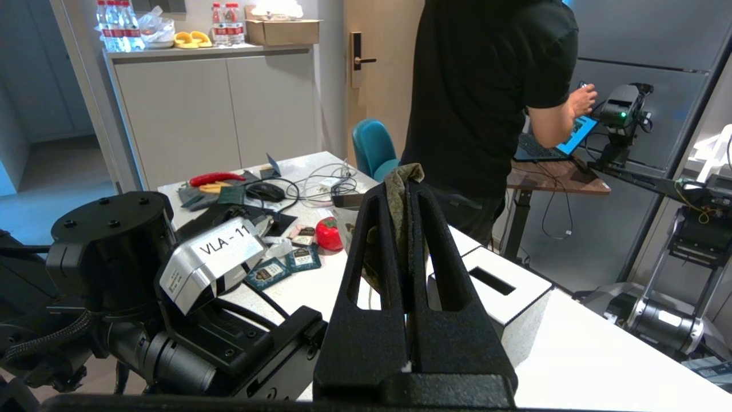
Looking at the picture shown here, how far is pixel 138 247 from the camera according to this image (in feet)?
0.79

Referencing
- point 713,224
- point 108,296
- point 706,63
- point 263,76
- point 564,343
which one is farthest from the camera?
point 263,76

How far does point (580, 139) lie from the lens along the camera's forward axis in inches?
58.51

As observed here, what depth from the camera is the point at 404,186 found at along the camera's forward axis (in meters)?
0.13

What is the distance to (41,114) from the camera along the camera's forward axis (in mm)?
3302

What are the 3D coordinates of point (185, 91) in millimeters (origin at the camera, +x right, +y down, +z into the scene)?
(-1044, -660, 2080)

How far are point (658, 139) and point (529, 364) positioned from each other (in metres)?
1.52

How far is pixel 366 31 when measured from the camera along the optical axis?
2299 mm

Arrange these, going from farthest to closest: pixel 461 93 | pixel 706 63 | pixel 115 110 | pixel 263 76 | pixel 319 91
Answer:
pixel 319 91, pixel 263 76, pixel 115 110, pixel 706 63, pixel 461 93

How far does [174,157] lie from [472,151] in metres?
1.84

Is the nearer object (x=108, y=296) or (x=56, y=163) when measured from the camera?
(x=108, y=296)

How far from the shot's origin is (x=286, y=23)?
2.17 metres

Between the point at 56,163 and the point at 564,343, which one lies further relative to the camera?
the point at 56,163

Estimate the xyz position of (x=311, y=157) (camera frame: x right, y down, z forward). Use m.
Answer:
(-0.208, -0.187, 1.375)

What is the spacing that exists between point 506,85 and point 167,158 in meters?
1.97

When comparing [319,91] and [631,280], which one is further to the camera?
[319,91]

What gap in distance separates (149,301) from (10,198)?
342.3 cm

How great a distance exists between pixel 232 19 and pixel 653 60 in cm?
216.4

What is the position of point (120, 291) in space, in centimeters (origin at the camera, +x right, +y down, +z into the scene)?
(-16.6, 5.7, 24.2)

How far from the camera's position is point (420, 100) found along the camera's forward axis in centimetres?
112.8

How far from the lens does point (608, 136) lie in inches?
57.28

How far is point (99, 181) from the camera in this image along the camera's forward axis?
2844mm

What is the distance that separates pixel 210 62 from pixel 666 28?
2.20 metres
